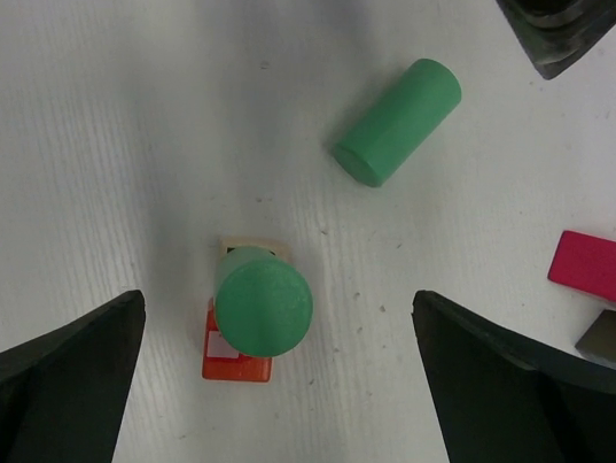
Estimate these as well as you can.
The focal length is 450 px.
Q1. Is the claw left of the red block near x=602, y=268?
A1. Yes

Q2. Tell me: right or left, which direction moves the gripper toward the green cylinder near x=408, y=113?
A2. right

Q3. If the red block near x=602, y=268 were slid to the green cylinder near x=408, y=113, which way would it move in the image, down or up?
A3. up

